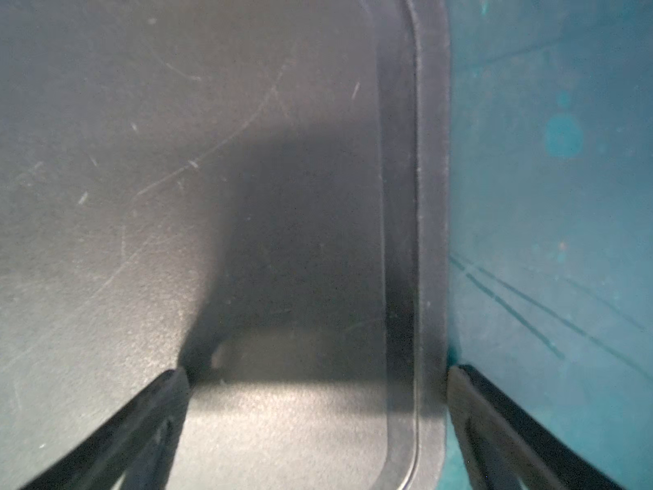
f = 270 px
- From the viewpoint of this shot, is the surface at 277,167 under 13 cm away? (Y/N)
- Y
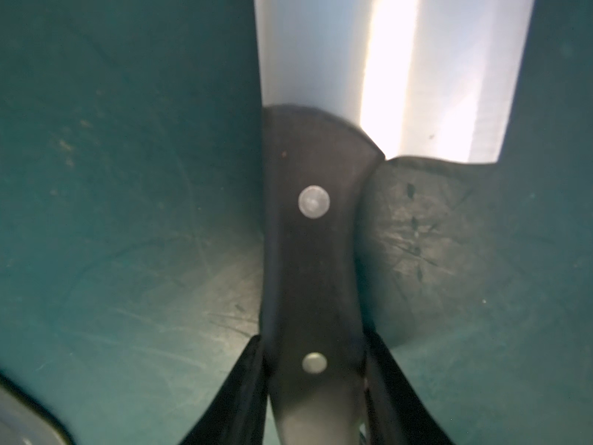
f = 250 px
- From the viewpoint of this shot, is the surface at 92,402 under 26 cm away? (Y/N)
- Y
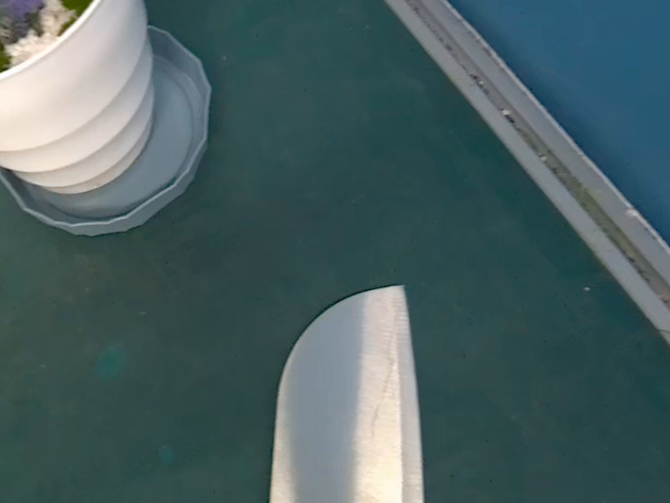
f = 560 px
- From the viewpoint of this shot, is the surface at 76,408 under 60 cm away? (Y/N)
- Y
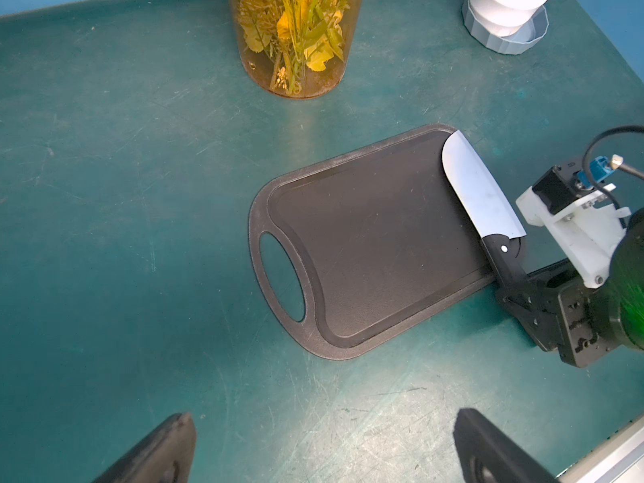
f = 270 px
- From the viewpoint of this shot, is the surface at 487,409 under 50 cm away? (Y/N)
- Y
